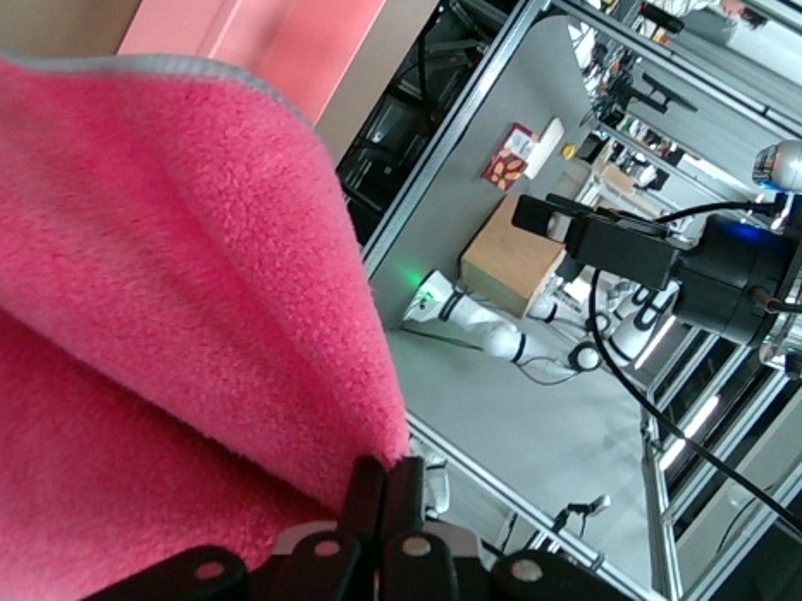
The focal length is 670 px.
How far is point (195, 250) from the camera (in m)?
0.170
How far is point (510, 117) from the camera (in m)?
2.074
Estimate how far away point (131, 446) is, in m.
0.169
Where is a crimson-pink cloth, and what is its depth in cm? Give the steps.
Location: (141, 205)
Endpoints: (75, 357), (239, 74)
Apparent size = √((239 − 75)² + (357 − 74)²) = 327 px
Real size ≈ 8.3 cm
Distance = focal length × real size ÷ apparent size = 670 × 8.3 ÷ 327 = 17.0 cm
